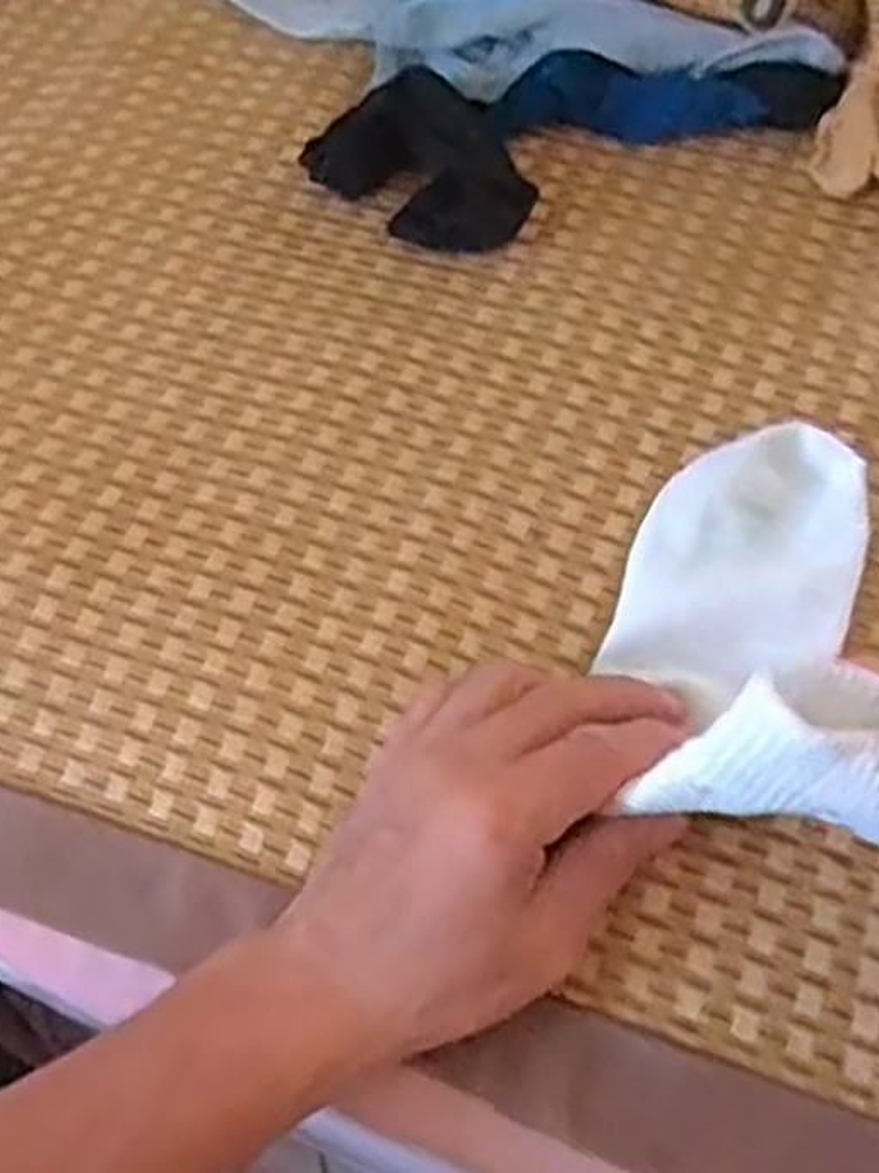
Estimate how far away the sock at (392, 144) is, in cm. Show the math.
Opposite edges: (340, 115), (516, 238)
Physical size: about 10.3 cm
Apparent size = sqrt((516 - 340)^2 + (238 - 115)^2) = 215 px
Focal length: about 1240 px
Distance from the camera = focal length * physical size / apparent size = 1240 * 10.3 / 215 = 59.4 cm
